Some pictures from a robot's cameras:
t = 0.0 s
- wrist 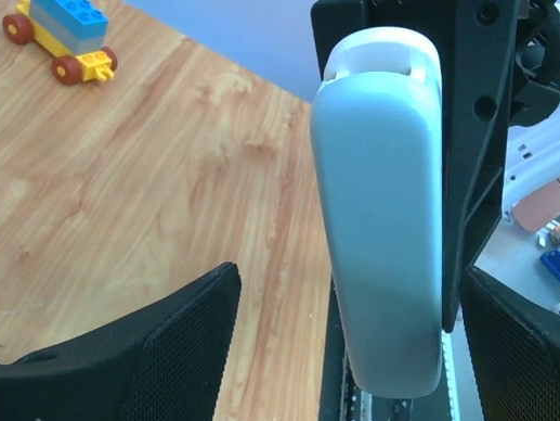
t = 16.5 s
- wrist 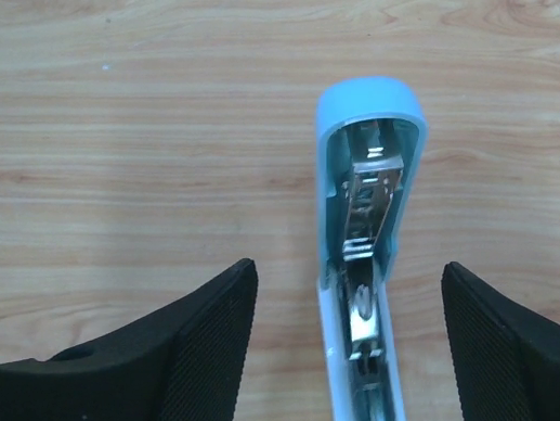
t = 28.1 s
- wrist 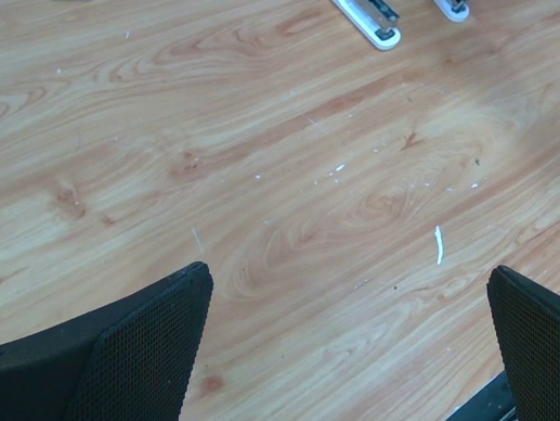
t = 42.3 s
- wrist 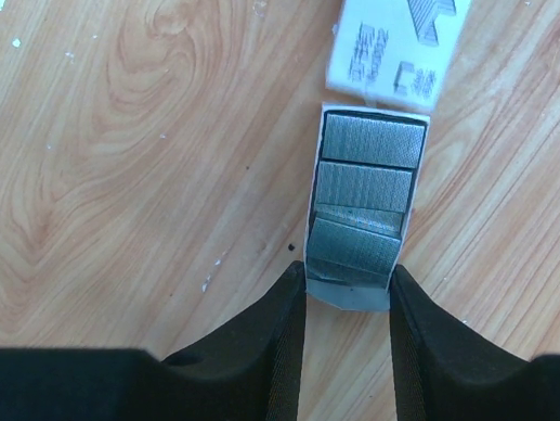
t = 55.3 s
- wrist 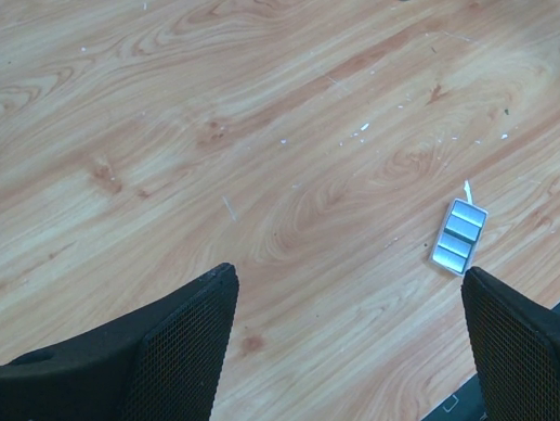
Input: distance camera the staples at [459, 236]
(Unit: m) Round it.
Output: Looks like 0.35 m.
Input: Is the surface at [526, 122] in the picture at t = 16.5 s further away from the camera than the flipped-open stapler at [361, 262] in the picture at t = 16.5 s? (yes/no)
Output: Yes
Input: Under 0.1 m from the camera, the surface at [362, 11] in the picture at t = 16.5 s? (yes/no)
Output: No
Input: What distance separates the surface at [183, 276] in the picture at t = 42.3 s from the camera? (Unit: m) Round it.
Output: Its depth is about 0.16 m.
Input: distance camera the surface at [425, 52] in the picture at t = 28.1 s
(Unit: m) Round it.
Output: About 0.46 m from the camera.
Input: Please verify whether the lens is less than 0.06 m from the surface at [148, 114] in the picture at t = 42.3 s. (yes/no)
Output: No
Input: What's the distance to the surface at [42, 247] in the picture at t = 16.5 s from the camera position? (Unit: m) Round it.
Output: Maybe 0.23 m.
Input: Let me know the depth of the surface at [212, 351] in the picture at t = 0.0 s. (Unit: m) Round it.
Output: Its depth is about 0.13 m.
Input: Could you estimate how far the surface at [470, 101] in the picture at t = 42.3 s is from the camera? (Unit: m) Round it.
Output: 0.13 m.
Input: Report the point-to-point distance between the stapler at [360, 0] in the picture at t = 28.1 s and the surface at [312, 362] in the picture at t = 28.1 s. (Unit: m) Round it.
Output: Just about 0.33 m.
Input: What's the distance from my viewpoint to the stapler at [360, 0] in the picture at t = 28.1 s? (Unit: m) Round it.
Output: Approximately 0.45 m.
